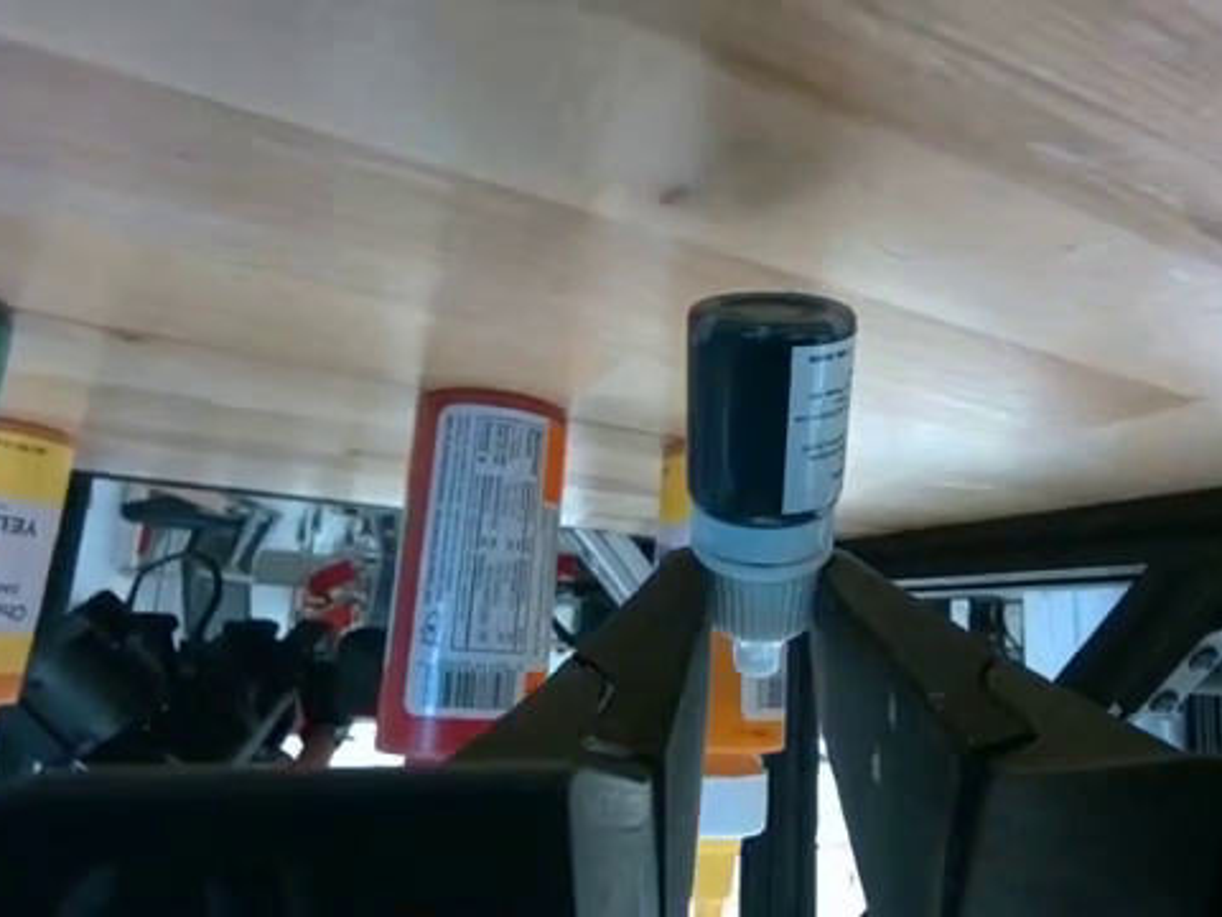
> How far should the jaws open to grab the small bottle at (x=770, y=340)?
18 mm
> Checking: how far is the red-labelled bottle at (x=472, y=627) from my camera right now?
168 mm
